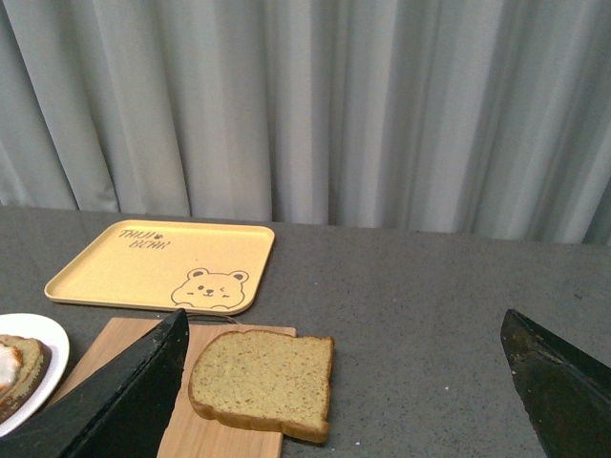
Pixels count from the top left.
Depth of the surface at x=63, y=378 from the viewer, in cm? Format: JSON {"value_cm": 42}
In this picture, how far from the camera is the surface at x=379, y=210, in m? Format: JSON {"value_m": 0.71}
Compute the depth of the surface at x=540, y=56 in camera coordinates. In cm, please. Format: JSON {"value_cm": 57}
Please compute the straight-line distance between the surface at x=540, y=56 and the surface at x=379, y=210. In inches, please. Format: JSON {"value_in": 14}
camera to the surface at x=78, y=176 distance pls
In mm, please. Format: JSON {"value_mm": 722}
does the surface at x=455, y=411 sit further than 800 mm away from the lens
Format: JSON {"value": false}
